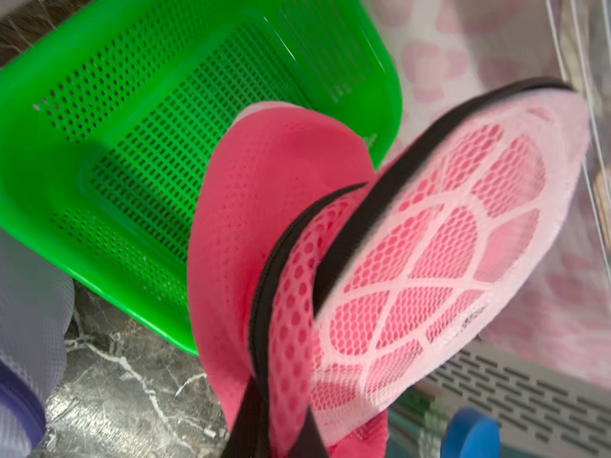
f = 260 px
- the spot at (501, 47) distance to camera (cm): 27.1
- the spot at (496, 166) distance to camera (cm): 10.4
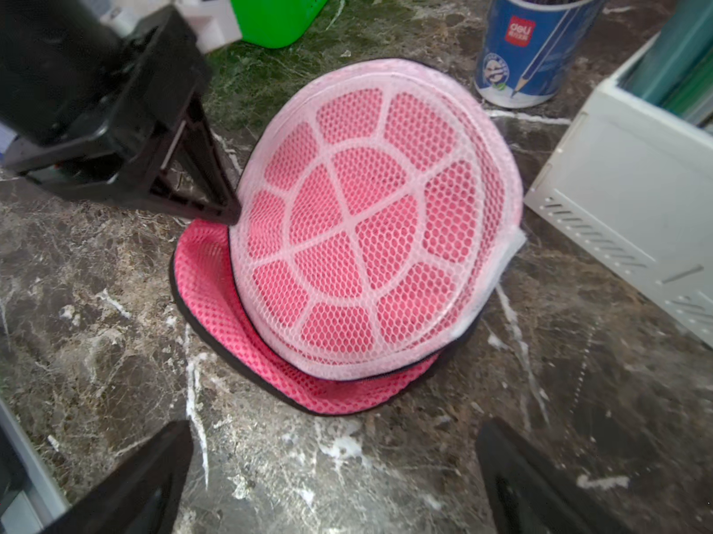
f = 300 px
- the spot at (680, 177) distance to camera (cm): 14.0
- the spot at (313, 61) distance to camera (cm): 29.9
